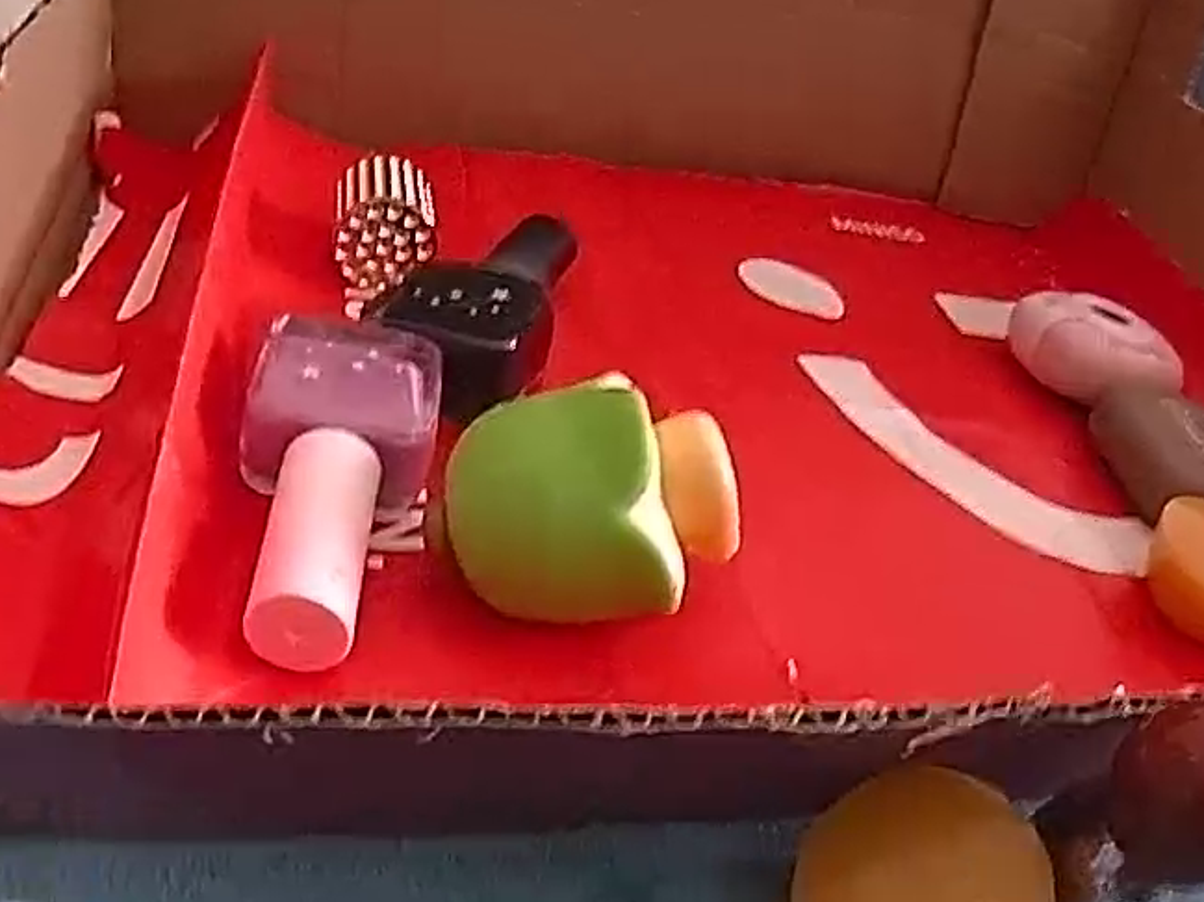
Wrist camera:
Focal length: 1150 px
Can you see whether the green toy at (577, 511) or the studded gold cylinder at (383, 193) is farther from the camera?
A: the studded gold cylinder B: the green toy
A
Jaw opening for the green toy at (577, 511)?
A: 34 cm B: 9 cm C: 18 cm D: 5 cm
D
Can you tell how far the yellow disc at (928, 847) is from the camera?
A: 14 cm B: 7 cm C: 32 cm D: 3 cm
A
